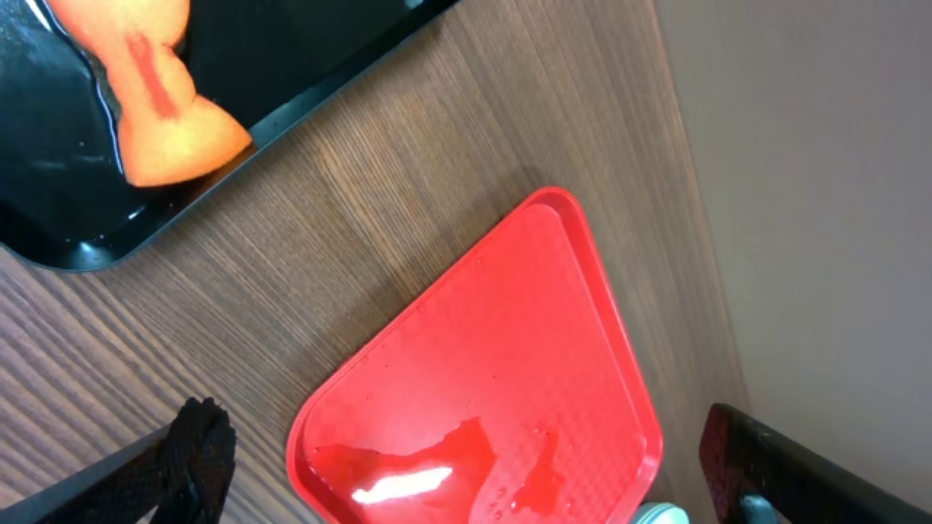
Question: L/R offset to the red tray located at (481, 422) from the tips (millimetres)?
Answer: 12 right

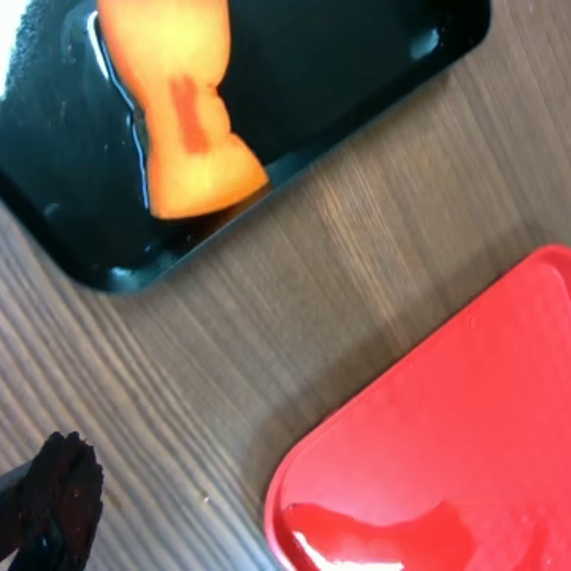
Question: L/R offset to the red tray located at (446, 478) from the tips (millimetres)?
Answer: 65 right

